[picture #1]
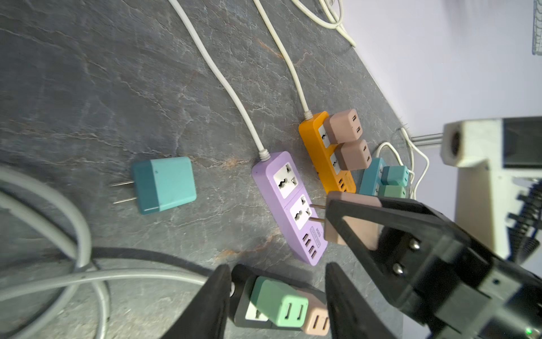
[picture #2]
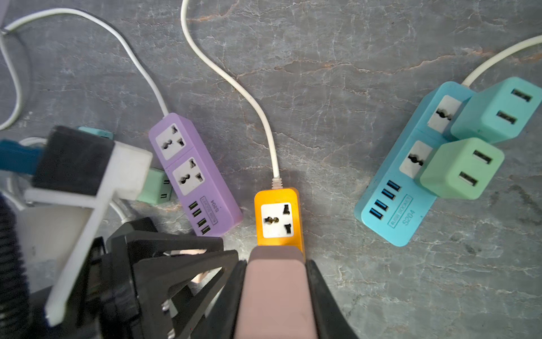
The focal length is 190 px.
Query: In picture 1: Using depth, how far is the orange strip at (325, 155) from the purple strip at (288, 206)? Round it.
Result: Looks like 4 inches.
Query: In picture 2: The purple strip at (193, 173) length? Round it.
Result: Approximately 6 inches.
